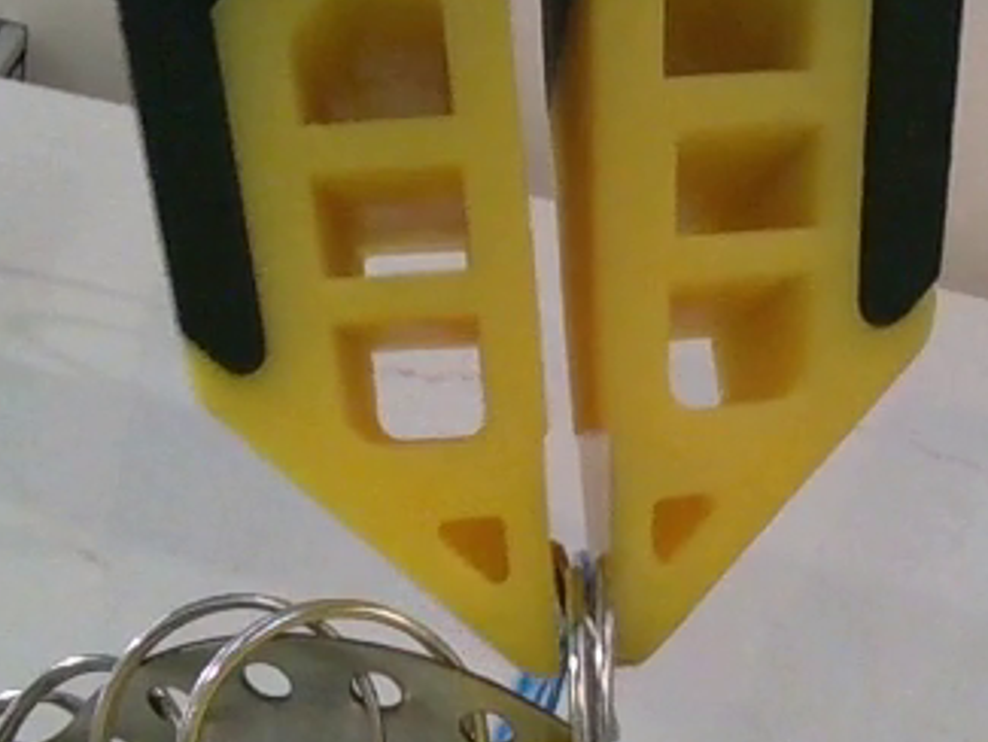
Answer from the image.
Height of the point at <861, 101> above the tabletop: 226mm.
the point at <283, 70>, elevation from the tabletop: 217mm.
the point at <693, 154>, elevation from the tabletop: 218mm.
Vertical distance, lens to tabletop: 246mm.
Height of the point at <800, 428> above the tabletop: 202mm.
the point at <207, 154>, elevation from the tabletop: 210mm.
